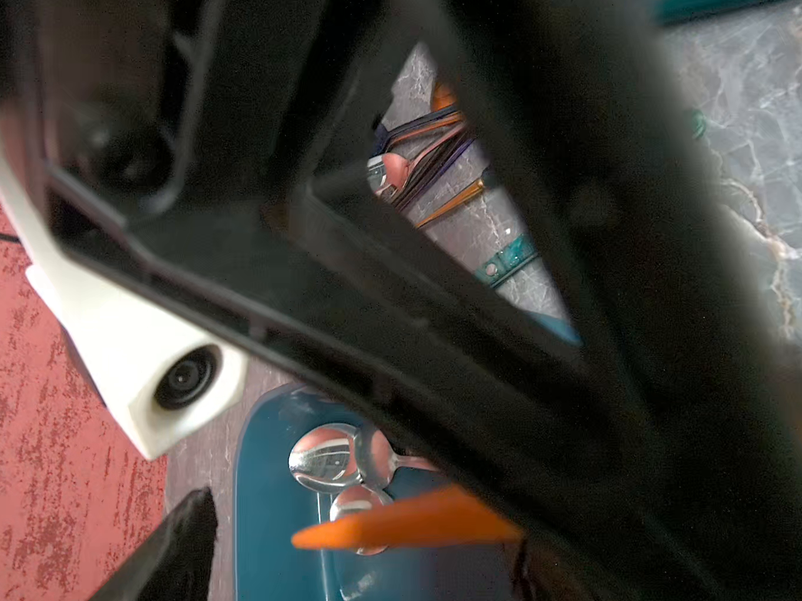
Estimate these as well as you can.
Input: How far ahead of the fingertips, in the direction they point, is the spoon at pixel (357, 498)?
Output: 10 cm forward.
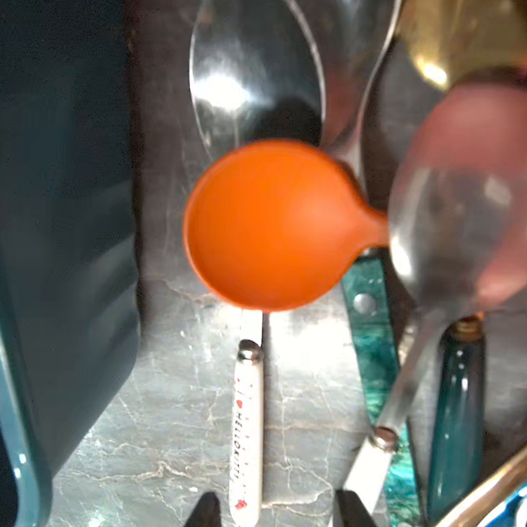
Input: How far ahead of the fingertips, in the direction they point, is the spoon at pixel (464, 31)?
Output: 3 cm forward.
